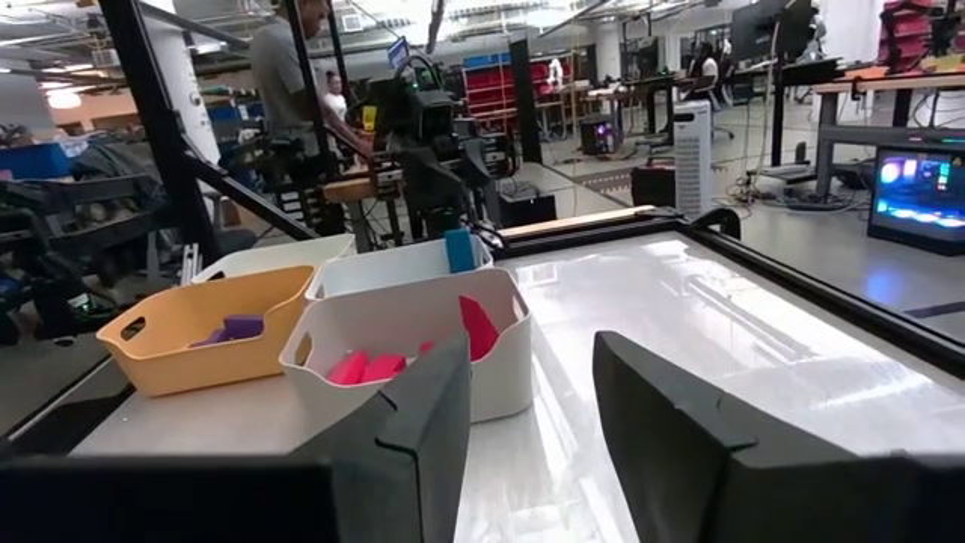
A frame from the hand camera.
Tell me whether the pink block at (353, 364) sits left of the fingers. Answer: yes
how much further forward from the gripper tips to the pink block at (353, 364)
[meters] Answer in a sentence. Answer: Projected onto the approach axis, the distance from the fingertips to the pink block at (353, 364) comes to 0.304 m.
